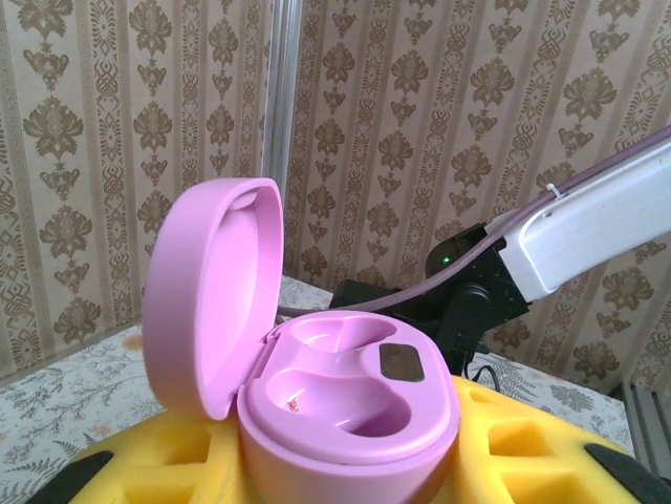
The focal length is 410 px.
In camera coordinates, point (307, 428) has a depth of 0.060 metres.
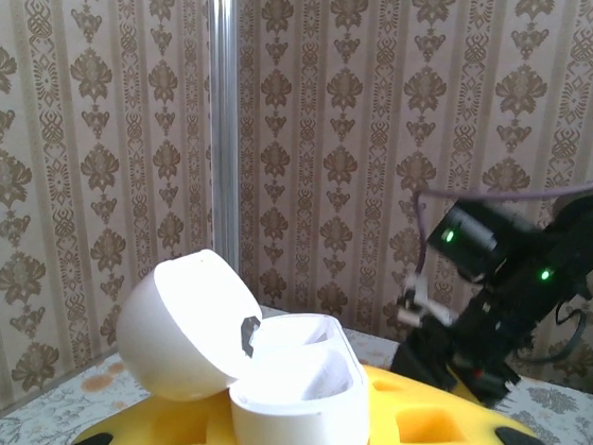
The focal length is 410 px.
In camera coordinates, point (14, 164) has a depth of 0.529 metres.
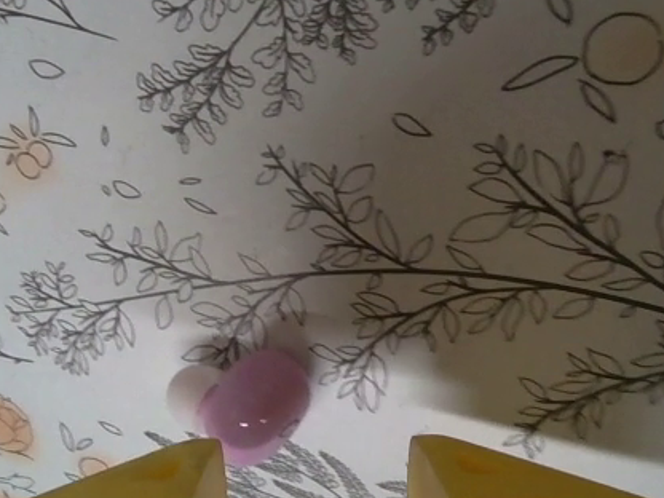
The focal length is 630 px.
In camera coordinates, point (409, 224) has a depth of 0.094 metres.
